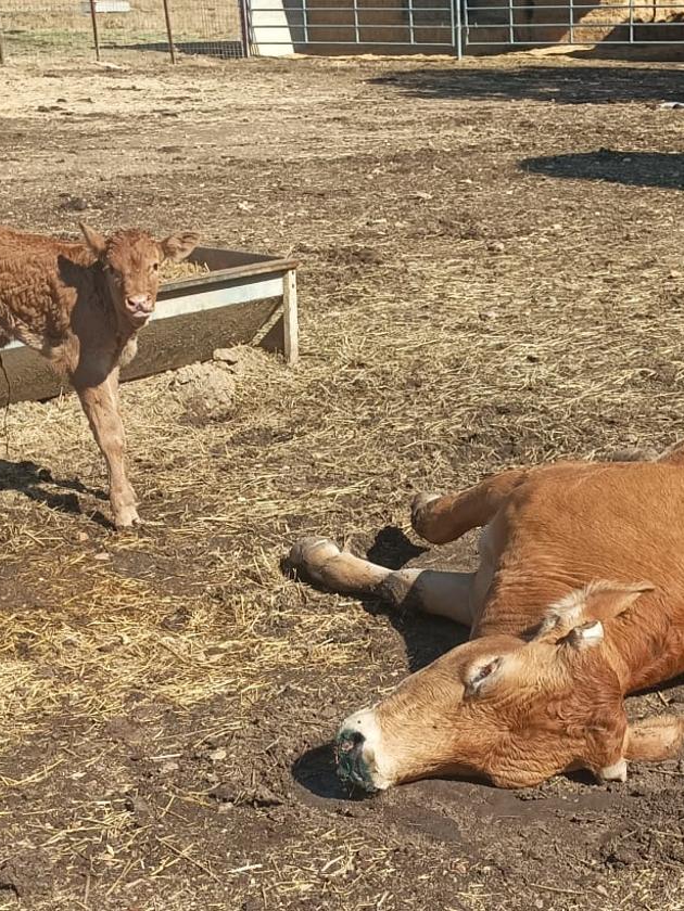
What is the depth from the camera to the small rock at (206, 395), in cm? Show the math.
Edge pixels: (169, 390), (236, 390)
Actual span parallel to the image plane ≈ 34.5 cm
Span in pixels = 236 - 169 = 67 px
Focal length ≈ 1420 px
Distance from the camera = focal length · actual span / span in pixels = 1420 · 34.5 / 67 = 731.2 cm
